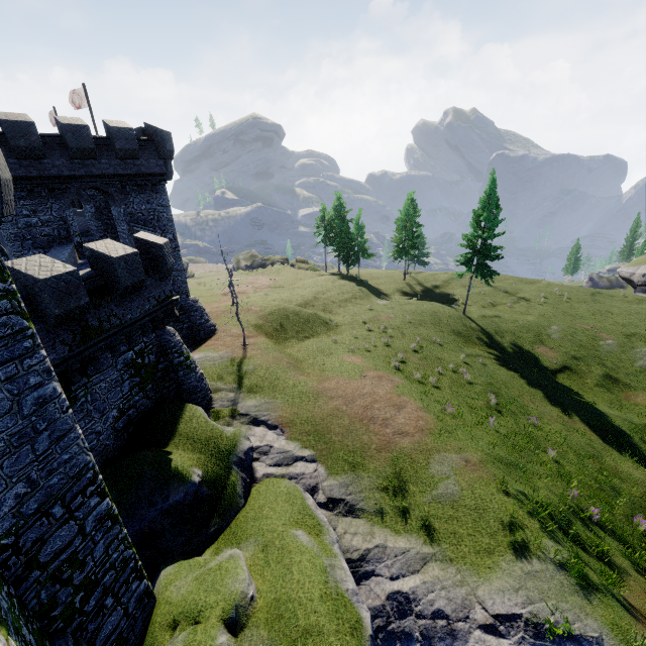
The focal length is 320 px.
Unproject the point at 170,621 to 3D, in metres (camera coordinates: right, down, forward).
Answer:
(-4.57, 8.91, 9.65)

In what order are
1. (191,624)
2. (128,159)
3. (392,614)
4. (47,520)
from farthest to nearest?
(128,159) → (392,614) → (191,624) → (47,520)

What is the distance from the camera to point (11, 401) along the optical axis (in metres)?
6.30

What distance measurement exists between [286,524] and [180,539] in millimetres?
4651

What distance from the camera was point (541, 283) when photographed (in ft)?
164

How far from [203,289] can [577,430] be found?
1947 inches

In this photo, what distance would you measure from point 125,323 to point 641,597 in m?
23.0

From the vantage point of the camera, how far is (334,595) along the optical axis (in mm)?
9500

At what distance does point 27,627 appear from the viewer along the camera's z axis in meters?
6.29

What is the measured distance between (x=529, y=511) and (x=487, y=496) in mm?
1601

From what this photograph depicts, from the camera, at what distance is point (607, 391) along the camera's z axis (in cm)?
2833

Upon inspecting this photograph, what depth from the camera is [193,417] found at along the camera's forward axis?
16.8m

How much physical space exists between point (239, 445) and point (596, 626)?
1404 cm

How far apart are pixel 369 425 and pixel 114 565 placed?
12.7 metres

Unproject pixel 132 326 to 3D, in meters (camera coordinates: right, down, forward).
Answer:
(-8.94, 0.17, 15.18)

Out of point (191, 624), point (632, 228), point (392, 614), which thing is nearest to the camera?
point (191, 624)

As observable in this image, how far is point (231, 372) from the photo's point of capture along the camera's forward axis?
73.5ft

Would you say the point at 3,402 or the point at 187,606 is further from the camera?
the point at 187,606

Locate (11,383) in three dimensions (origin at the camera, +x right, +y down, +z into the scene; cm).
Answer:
(-606, 117, 629)

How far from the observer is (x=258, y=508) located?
13.8 m

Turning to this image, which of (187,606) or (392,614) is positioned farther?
(392,614)

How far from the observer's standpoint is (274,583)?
10039 millimetres

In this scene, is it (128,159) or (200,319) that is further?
(200,319)
